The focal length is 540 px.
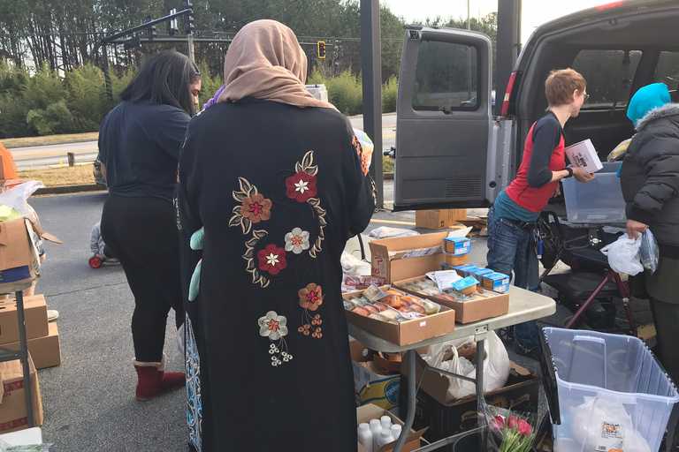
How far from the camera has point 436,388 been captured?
243 cm

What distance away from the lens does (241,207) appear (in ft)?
5.37

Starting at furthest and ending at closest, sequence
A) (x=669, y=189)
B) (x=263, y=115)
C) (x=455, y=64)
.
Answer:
1. (x=455, y=64)
2. (x=669, y=189)
3. (x=263, y=115)

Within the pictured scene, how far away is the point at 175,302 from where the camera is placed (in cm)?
281

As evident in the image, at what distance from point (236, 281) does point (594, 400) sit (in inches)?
55.9

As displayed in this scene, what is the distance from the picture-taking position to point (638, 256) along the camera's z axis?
2674 millimetres

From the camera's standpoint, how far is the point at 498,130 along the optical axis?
14.2 feet

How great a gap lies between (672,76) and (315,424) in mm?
5246

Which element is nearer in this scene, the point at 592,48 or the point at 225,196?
the point at 225,196

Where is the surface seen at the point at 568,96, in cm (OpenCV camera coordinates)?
(124, -70, 293)

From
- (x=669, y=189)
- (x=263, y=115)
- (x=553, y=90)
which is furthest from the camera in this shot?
(x=553, y=90)

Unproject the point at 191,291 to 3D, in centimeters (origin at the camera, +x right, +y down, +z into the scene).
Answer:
(-51, 23, 187)

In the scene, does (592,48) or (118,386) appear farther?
(592,48)

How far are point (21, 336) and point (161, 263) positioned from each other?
0.70m

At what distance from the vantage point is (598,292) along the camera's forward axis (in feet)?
11.2

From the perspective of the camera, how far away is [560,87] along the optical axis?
2936mm

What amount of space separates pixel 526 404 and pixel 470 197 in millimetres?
2220

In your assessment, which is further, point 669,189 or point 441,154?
point 441,154

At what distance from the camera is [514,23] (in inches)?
206

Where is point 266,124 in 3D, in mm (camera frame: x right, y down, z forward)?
(-218, -302, 1617)

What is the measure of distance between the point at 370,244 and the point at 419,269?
0.76 ft

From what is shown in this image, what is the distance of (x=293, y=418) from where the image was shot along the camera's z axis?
5.84 feet

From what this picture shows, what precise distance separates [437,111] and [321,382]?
10.2ft
